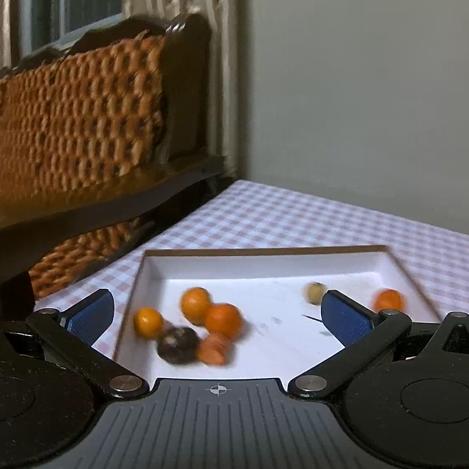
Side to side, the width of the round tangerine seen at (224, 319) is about 1.5 inches.
